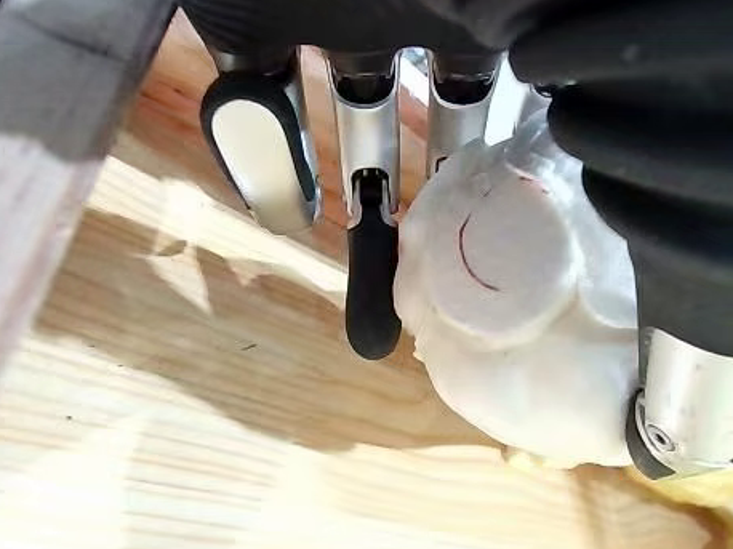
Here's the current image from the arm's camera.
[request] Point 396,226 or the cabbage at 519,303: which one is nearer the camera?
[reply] cabbage at 519,303
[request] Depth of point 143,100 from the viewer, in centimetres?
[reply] 16.9
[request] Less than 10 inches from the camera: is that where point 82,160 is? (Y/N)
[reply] Y
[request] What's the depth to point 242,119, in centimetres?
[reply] 10.8
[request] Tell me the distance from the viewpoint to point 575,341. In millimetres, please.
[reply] 102
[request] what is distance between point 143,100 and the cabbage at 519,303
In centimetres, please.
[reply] 13.6
